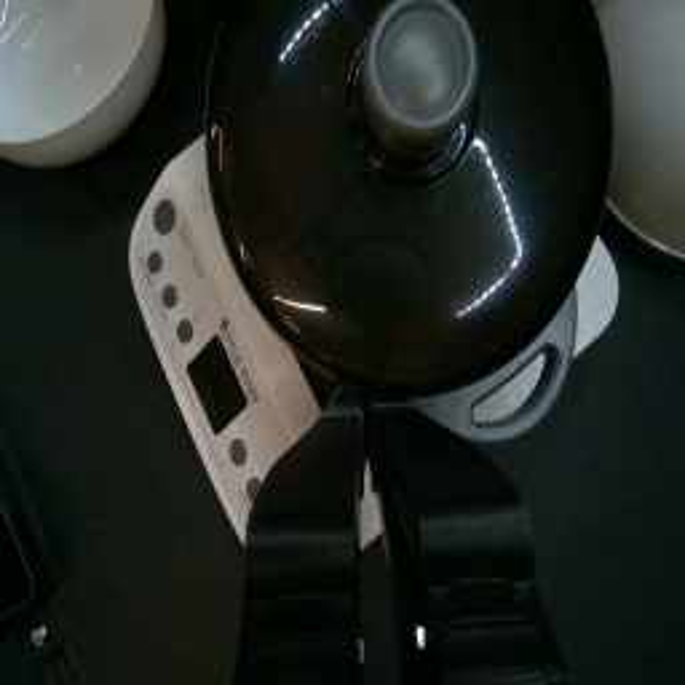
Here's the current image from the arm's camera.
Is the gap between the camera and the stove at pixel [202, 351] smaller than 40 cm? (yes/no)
yes
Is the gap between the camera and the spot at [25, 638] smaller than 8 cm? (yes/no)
no
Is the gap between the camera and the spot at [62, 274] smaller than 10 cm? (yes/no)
no
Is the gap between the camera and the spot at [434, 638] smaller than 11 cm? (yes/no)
yes
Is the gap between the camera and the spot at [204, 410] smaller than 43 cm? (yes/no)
yes
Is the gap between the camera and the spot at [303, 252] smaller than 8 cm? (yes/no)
no
